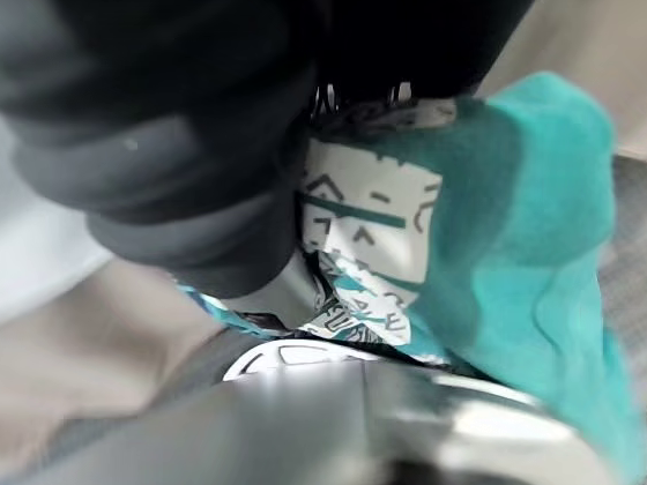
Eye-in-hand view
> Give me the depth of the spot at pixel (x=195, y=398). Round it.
Close to 4 in.
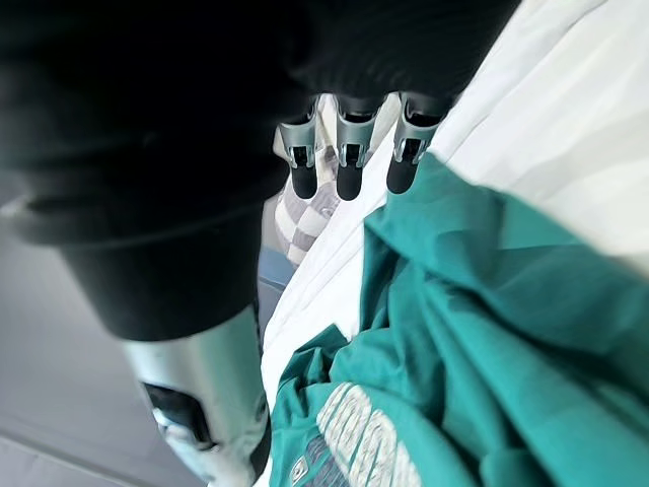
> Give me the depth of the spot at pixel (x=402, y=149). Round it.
Close to 6 in.
